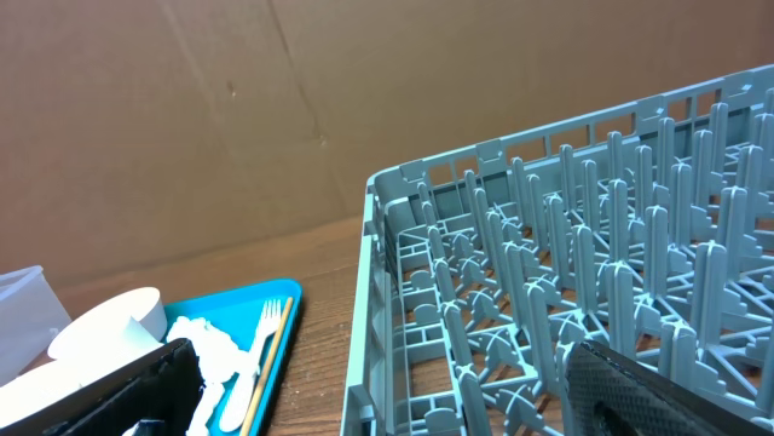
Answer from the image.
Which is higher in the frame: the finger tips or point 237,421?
The finger tips are higher in the frame.
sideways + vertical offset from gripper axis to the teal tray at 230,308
The gripper should go 19.5 centimeters left and 23.7 centimeters down.
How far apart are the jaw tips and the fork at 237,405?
30.1 centimeters, roughly.
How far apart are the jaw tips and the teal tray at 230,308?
44.7 centimeters, roughly.
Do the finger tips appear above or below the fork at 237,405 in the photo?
The finger tips appear above the fork at 237,405 in the photo.
